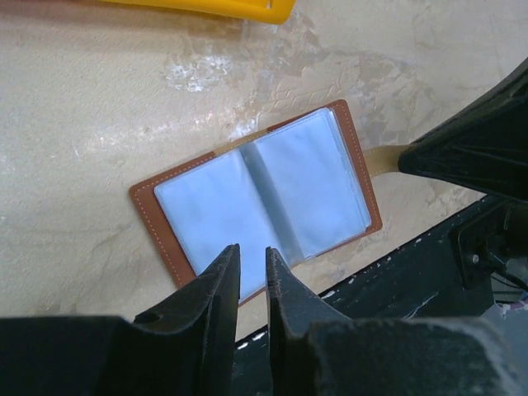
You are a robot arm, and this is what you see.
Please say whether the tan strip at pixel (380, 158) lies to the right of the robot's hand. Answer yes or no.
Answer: yes
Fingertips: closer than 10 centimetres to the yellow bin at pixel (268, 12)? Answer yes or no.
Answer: no
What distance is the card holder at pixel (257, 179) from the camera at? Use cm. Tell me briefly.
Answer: Depth: 22.1 centimetres.
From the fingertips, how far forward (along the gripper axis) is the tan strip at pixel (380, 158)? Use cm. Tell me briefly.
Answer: 13.5 centimetres ahead.
